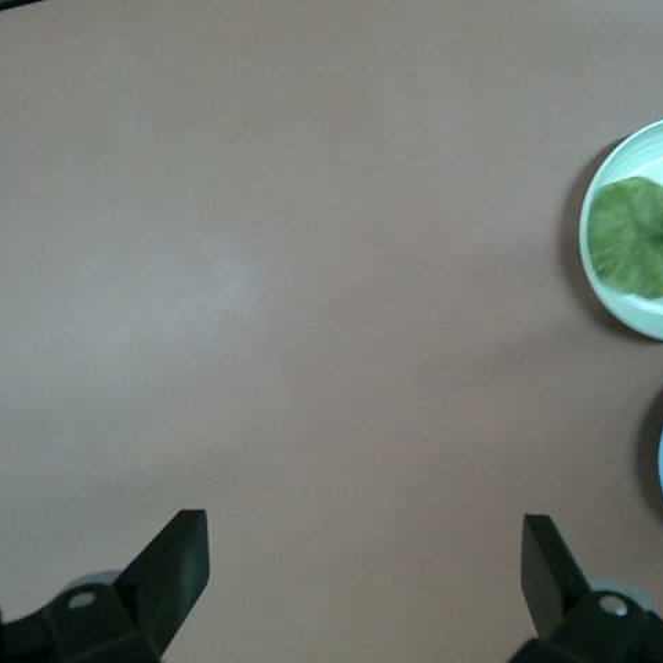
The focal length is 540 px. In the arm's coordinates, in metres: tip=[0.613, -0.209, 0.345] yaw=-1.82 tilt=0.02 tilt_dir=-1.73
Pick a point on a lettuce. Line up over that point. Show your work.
Lettuce: at (648, 228)
Going straight down, the gripper lands at: (381, 372)
Gap right in the picture ≈ 0.246 m
Gap up in the picture ≈ 0.130 m
Picture right, in the arm's axes = (cos(yaw), sin(yaw)) = (cos(-1.82), sin(-1.82)) = (-0.247, -0.969)
Picture up, in the arm's axes = (-sin(yaw), cos(yaw)) = (0.969, -0.247)
Move = gap right × picture right + gap up × picture up = 0.246 × (-0.247, -0.969) + 0.130 × (0.969, -0.247) = (0.065, -0.270) m
Goal = tip + move = (0.613, -0.209) + (0.065, -0.270) = (0.678, -0.479) m
Distance to move = √(0.065² + (-0.270)²) = 0.278 m
Lined up before the move (within 0.02 m)? 0.278 ≥ 0.02, so no
